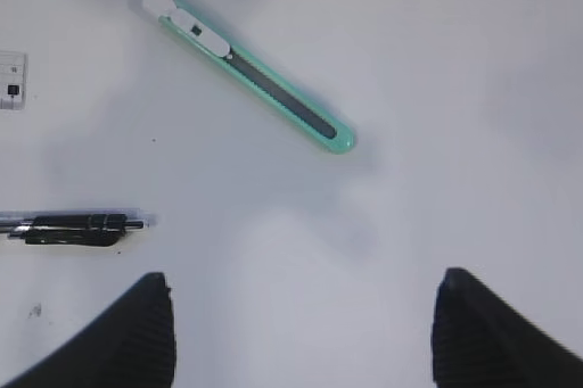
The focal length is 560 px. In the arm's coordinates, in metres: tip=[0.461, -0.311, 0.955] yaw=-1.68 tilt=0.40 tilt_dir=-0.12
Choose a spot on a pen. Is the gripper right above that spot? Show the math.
Pen: pixel (88, 230)
Where the gripper would land: (293, 210)
Offset right in the image ≈ -0.100 m
Offset up in the image ≈ -0.008 m
Image right, in the arm's axes = (cos(yaw), sin(yaw)) = (cos(-1.68), sin(-1.68)) = (-0.109, -0.994)
Image up, in the arm's axes = (-sin(yaw), cos(yaw)) = (0.994, -0.109)
Move = offset right × image right + offset up × image up = -0.100 × (-0.109, -0.994) + (-0.008) × (0.994, -0.109) = (0.003, 0.100) m
Target = tip + move = (0.461, -0.311) + (0.003, 0.100) = (0.464, -0.211) m
Length of the move = √(0.003² + 0.100²) = 0.100 m
Lined up (within 0.02 m)? 0.100 ≥ 0.02, so no
